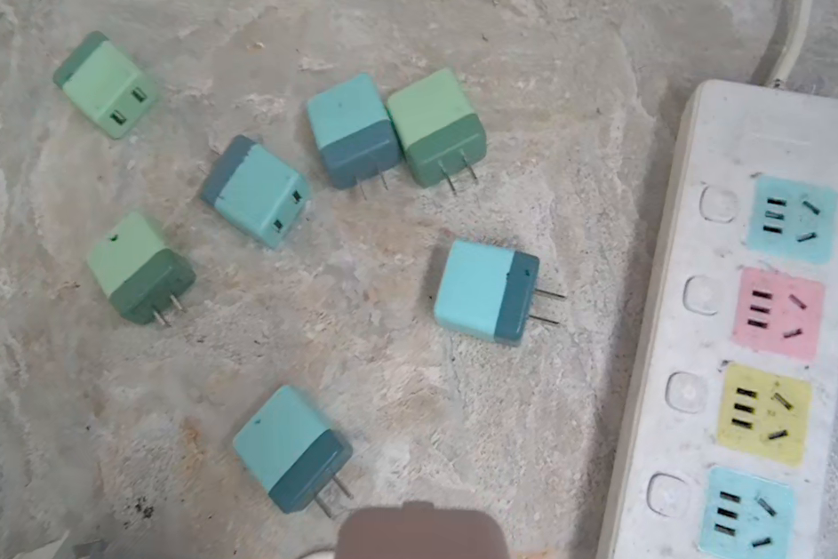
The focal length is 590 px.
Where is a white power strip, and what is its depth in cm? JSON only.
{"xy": [707, 547], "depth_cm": 24.6}
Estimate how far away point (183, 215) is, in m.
0.355
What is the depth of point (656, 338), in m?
0.267
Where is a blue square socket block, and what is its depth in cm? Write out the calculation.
Location: (257, 192)
Edges: (216, 163), (296, 219)
Size in the image = sqrt((296 - 216)^2 + (219 - 163)^2) = 98 px
Actual size: about 5.2 cm
Distance = focal length * actual size / size in the image = 590 * 5.2 / 98 = 31.3 cm
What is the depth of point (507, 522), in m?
0.289
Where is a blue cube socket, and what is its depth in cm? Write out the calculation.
Location: (488, 281)
Edges: (440, 279), (531, 303)
Size in the image = sqrt((531 - 440)^2 + (303 - 279)^2) = 94 px
Actual size: about 4.5 cm
Distance = focal length * actual size / size in the image = 590 * 4.5 / 94 = 28.2 cm
